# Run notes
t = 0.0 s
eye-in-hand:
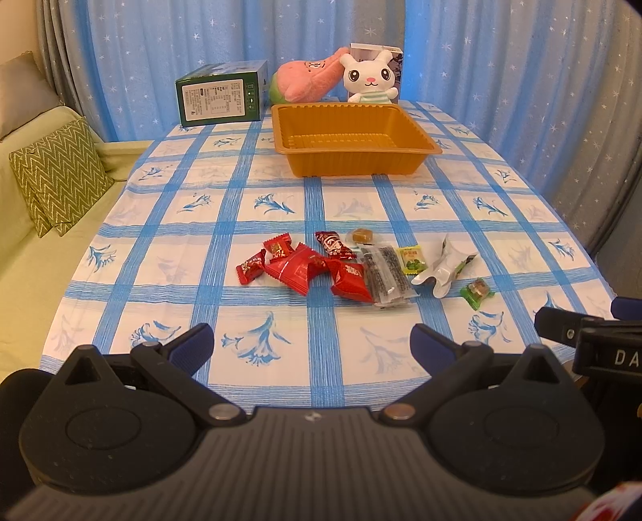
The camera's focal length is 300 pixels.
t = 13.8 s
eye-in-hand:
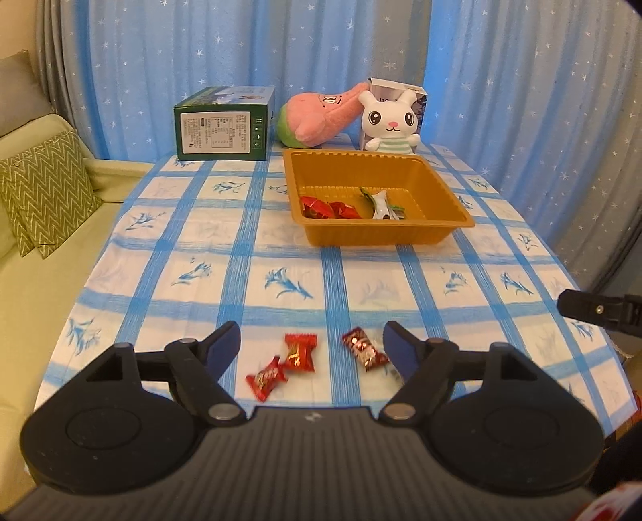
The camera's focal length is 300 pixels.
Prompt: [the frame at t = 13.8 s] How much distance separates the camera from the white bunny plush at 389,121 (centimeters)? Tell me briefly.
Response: Roughly 56.1 cm.

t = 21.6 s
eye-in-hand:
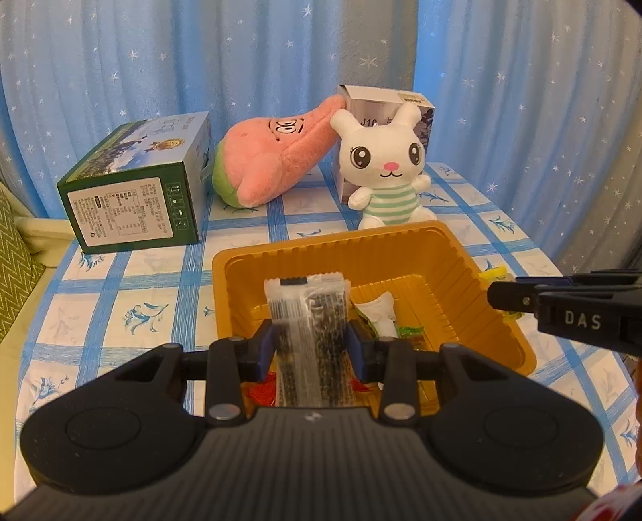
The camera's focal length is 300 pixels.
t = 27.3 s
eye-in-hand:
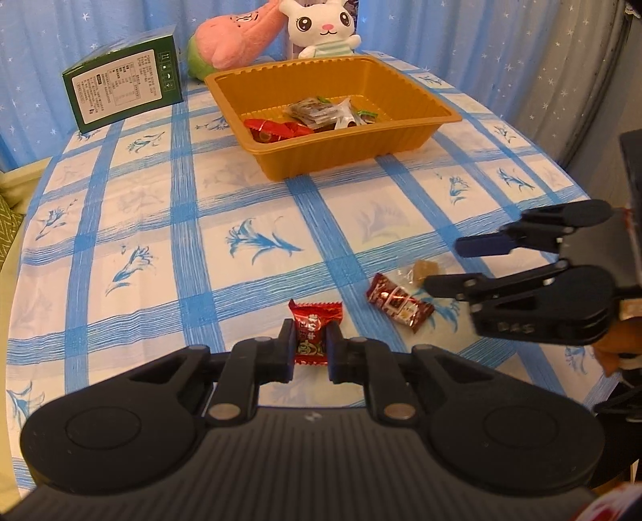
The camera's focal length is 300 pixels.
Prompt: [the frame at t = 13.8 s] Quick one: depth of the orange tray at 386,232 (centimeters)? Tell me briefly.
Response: It's about 40.5 cm away.

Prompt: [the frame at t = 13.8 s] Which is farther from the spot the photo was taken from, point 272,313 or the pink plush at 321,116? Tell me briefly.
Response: It's the pink plush at 321,116.

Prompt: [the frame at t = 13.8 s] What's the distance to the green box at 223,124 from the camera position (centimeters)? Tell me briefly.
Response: I'd estimate 55.7 cm.

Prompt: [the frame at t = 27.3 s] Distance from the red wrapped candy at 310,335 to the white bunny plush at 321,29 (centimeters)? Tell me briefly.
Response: It's about 50.0 cm.

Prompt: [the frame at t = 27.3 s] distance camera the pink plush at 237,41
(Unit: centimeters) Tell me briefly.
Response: About 42.3 cm.

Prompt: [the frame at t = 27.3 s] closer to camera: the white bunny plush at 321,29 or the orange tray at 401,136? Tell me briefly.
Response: The orange tray is closer.

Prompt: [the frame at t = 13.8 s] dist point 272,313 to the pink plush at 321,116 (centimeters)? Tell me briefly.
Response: The distance is about 47.8 cm.

